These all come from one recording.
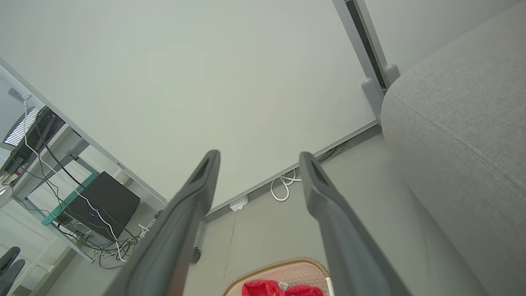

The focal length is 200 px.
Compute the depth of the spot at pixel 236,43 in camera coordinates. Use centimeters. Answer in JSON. {"estimate_cm": 60.1}
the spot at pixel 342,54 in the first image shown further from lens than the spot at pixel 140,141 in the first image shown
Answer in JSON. {"estimate": false}
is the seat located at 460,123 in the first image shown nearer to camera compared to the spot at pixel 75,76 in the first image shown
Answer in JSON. {"estimate": true}
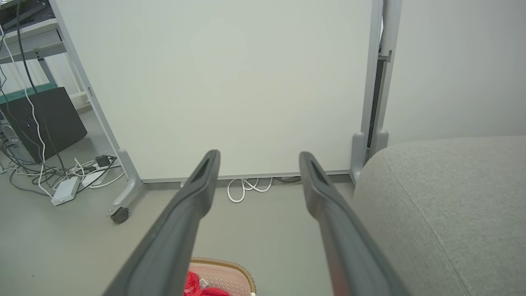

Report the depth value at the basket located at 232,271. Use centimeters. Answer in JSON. {"estimate_cm": 43.0}
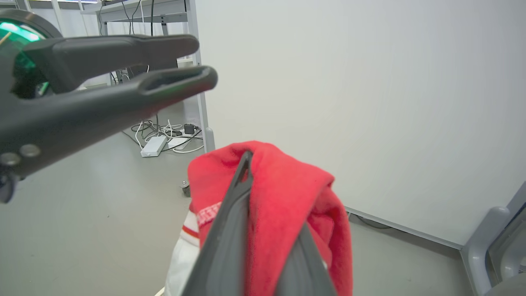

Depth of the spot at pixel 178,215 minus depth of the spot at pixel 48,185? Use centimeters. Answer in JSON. {"estimate_cm": -16.1}
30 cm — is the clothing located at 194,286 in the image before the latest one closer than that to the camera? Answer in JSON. {"estimate": false}
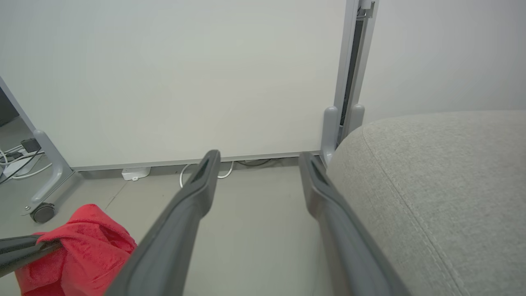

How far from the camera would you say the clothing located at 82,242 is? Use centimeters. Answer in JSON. {"estimate_cm": 22.1}
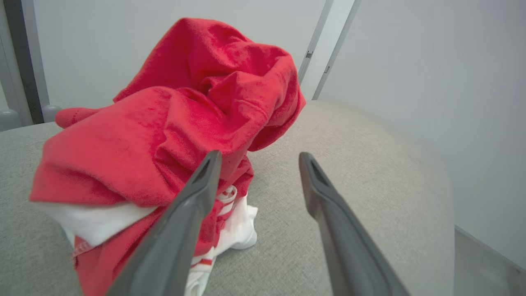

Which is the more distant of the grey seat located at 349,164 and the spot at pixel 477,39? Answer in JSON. {"estimate": "spot at pixel 477,39"}
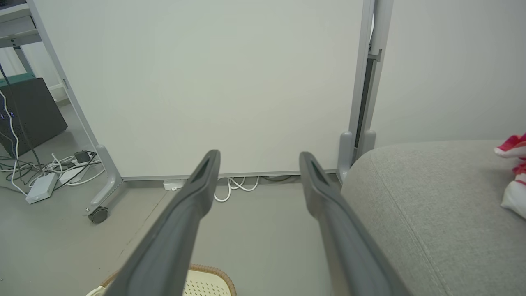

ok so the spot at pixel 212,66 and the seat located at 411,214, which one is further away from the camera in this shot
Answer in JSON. {"estimate": "spot at pixel 212,66"}
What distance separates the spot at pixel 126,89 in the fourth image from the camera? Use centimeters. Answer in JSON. {"estimate_cm": 55.9}
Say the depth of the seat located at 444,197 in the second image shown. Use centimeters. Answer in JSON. {"estimate_cm": 27.0}
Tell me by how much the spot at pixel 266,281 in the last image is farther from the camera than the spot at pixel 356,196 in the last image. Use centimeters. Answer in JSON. {"estimate_cm": 14.4}
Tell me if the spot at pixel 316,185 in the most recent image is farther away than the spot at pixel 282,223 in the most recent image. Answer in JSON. {"estimate": false}
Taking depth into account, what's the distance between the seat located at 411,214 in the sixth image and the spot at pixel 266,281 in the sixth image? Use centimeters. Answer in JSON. {"estimate_cm": 41.5}
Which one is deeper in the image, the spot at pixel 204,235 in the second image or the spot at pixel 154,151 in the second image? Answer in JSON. {"estimate": "spot at pixel 154,151 in the second image"}
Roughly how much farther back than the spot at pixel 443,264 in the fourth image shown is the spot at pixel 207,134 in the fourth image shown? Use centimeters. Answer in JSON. {"estimate_cm": 50.3}
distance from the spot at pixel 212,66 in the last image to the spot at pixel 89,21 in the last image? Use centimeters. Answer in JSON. {"estimate_cm": 38.4}
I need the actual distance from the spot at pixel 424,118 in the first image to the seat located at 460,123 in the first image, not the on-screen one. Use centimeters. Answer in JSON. {"estimate_cm": 5.6}
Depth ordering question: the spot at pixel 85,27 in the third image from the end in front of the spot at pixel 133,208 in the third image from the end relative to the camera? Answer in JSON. {"estimate": true}
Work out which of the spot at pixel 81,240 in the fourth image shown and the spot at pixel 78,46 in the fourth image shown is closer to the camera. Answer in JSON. {"estimate": "spot at pixel 81,240 in the fourth image shown"}
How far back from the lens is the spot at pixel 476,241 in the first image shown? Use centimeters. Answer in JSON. {"estimate_cm": 22.3}
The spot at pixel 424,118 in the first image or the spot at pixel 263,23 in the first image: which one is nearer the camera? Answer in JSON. {"estimate": "spot at pixel 424,118 in the first image"}
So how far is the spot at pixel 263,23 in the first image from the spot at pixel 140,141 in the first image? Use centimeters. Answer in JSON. {"estimate_cm": 61.2}
